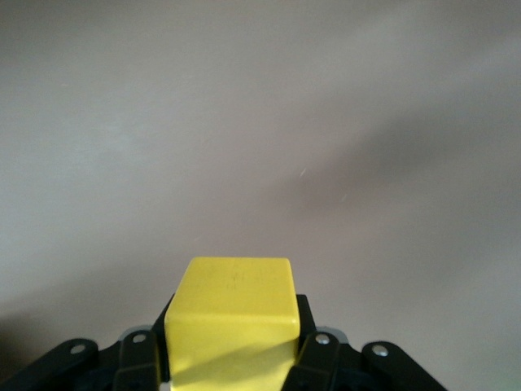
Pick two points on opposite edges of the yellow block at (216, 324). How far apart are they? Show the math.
Real span: about 4.9 cm
Edges: (165, 324), (299, 324)
Span in the image = 299 - 165 = 134 px
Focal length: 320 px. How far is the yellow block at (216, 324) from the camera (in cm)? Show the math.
Distance = focal length * real span / span in the image = 320 * 4.9 / 134 = 11.7 cm
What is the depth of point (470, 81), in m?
0.401
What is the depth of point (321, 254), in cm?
46.0
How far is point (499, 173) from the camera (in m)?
0.434
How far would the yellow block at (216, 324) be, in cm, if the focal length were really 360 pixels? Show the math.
Distance = focal length * real span / span in the image = 360 * 4.9 / 134 = 13.2 cm
